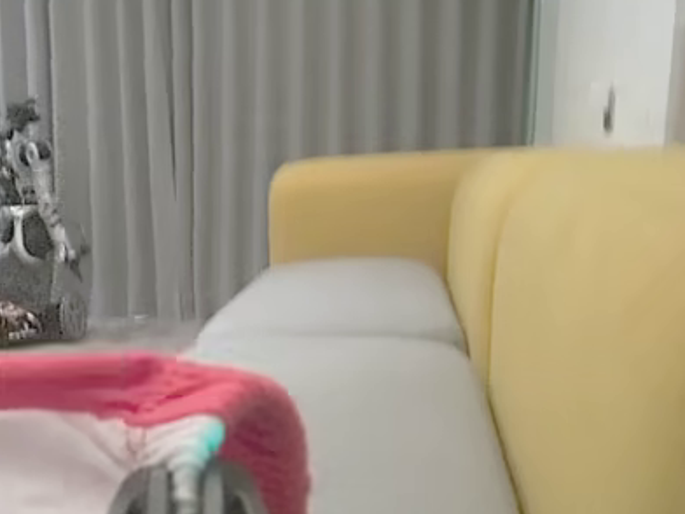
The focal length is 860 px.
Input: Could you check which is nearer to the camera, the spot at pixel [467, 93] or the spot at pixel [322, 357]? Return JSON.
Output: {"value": "spot at pixel [322, 357]"}
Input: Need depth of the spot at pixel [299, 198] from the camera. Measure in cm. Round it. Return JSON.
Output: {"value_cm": 302}
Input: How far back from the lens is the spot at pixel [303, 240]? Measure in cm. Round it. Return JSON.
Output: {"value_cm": 303}
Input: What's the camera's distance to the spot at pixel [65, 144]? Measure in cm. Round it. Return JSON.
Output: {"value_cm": 389}
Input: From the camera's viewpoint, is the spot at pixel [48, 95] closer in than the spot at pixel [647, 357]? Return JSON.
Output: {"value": false}
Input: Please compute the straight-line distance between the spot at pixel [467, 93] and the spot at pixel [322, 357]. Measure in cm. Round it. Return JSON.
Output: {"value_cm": 250}
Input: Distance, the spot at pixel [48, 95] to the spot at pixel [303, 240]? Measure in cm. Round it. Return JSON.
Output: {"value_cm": 160}
